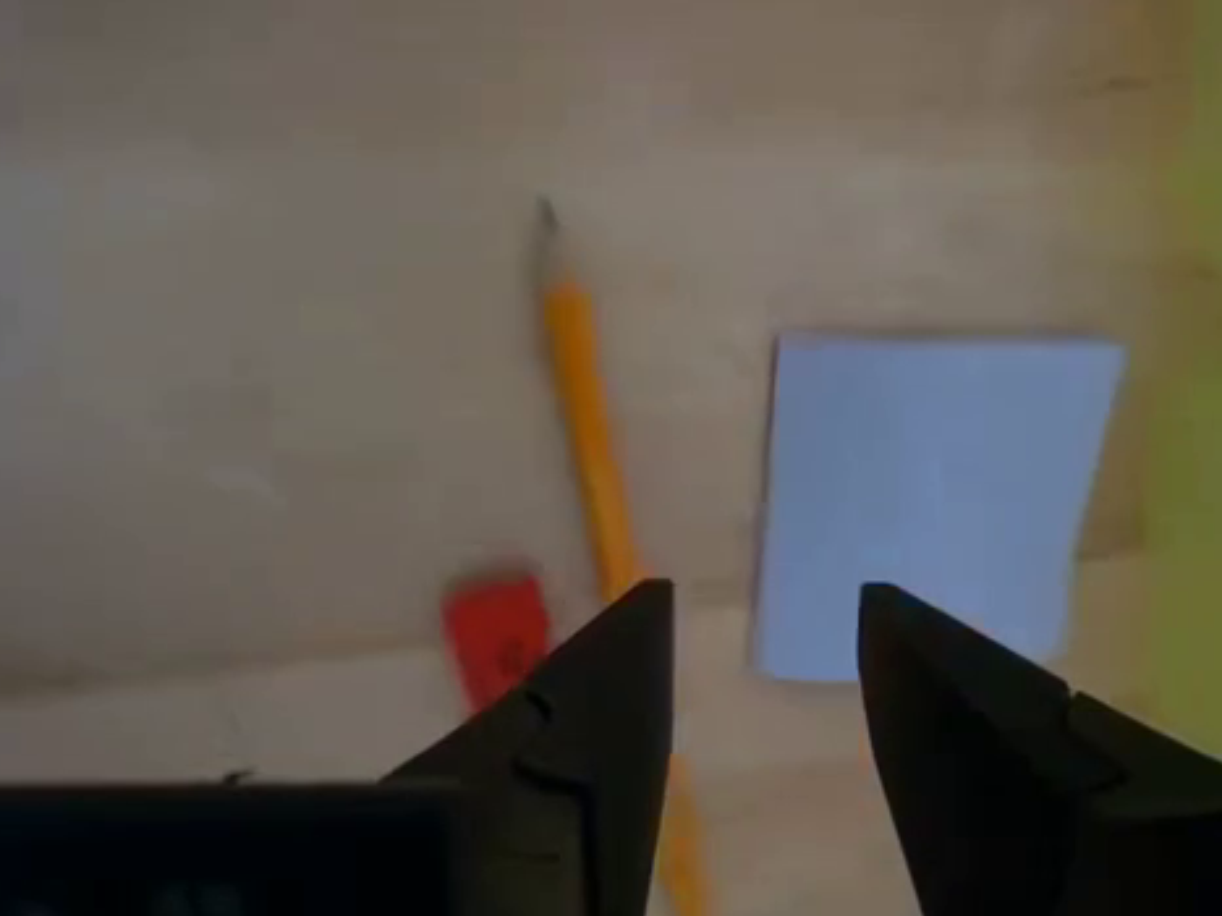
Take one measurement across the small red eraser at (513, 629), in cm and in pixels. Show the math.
Physical size ≈ 2.0 cm
Edge pixels: (450, 650), (550, 617)
Size in pixels = √((550 - 450)² + (650 - 617)²) = 105 px
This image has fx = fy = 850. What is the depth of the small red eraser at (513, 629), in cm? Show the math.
Distance from the camera = focal length · physical size / size in pixels = 850 · 2.0 / 105 = 16.2 cm
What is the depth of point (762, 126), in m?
0.153
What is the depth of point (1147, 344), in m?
0.190
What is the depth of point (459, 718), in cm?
17.5
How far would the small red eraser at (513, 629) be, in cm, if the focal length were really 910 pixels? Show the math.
Distance from the camera = focal length · physical size / size in pixels = 910 · 2.0 / 105 = 17.3 cm
